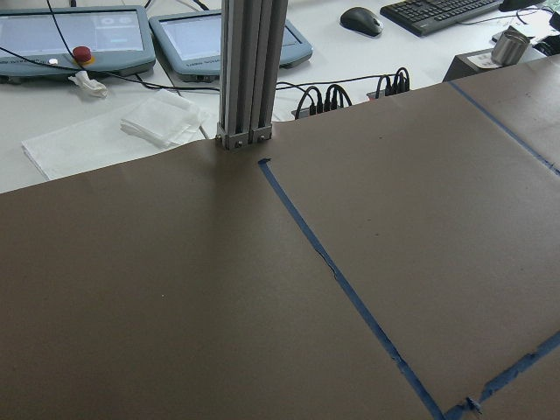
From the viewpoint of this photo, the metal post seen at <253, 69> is 17.5 inches away.
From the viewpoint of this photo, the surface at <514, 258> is 18.8 inches away.
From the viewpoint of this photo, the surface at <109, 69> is 28.6 inches away.
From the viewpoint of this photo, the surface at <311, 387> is 14.0 inches away.
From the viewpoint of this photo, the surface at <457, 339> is 15.8 inches away.
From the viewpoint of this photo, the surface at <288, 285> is 16.4 inches away.
